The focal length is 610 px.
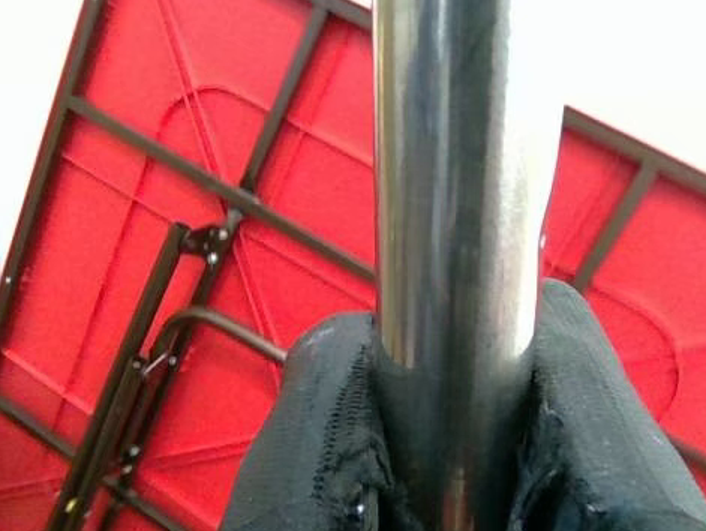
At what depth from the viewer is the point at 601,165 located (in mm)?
567

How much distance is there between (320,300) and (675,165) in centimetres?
37.1

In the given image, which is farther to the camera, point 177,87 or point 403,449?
point 177,87

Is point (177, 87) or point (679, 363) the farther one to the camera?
point (177, 87)

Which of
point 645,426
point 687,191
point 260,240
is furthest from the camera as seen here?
point 260,240

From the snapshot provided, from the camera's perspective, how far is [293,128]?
0.657 m

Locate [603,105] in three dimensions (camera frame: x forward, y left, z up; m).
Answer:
(0.564, -0.231, 0.146)

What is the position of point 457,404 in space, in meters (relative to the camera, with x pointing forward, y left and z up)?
(0.065, -0.011, -0.015)

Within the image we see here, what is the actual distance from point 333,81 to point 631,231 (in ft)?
1.078

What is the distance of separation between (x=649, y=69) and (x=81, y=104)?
61.7 cm

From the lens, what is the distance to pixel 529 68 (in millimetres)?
63

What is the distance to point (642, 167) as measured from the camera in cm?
55.6

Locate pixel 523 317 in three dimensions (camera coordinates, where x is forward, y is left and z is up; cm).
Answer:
(6.4, -1.8, -0.6)

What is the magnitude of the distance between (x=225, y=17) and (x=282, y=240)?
24.6 centimetres

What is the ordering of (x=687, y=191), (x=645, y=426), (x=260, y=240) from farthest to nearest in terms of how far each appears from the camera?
1. (x=260, y=240)
2. (x=687, y=191)
3. (x=645, y=426)

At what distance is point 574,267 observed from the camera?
58.3cm

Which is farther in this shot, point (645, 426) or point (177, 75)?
point (177, 75)

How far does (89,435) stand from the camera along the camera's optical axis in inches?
28.23

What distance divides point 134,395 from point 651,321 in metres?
0.555

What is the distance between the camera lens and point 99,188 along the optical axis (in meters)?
0.752

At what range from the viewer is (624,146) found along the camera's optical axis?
1.834 ft

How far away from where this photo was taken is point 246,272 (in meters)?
0.695

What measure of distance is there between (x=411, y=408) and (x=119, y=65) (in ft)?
2.461
